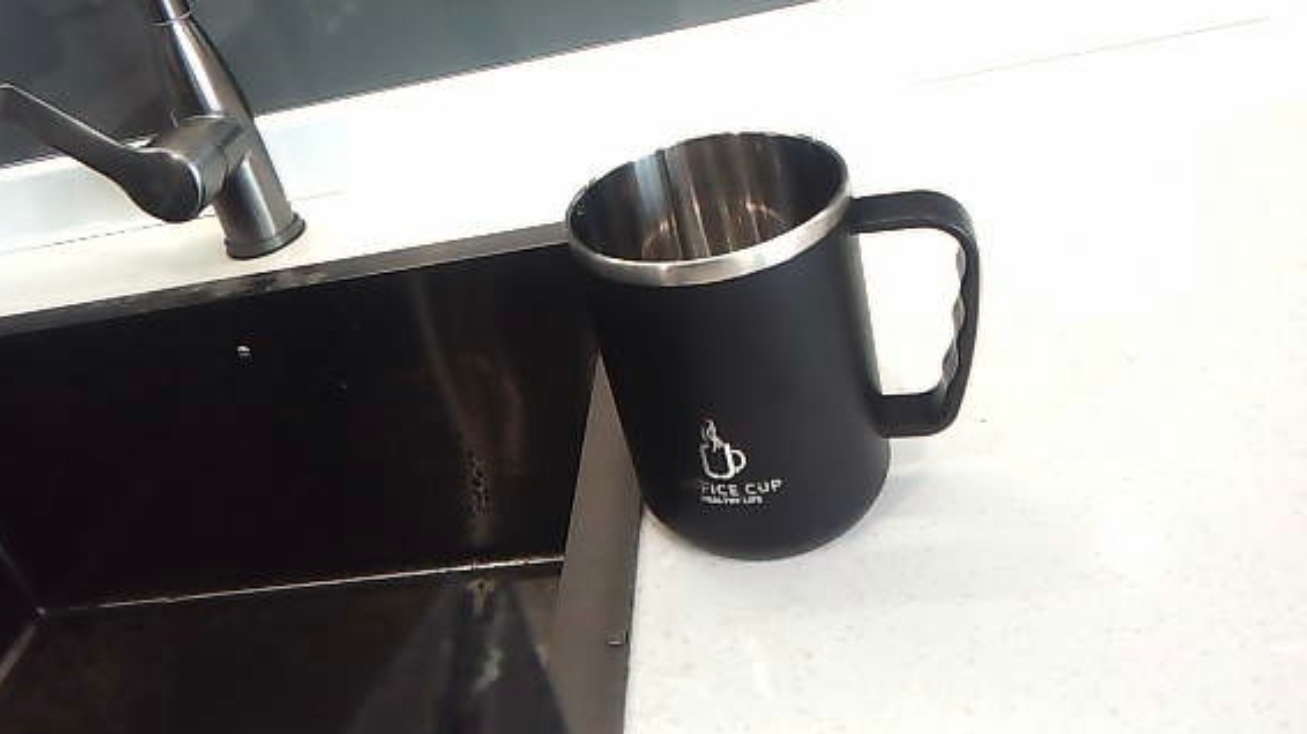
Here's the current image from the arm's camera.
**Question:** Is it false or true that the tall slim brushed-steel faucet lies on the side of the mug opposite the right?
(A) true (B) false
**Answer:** (A) true

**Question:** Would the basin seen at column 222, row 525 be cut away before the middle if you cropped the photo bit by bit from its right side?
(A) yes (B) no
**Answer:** (B) no

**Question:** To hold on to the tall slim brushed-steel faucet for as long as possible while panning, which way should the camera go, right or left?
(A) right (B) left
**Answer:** (B) left

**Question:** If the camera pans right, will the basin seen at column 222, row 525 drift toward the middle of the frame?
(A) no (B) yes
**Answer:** (A) no

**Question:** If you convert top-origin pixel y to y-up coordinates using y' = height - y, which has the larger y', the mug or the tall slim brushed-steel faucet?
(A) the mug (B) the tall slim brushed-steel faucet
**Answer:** (B) the tall slim brushed-steel faucet

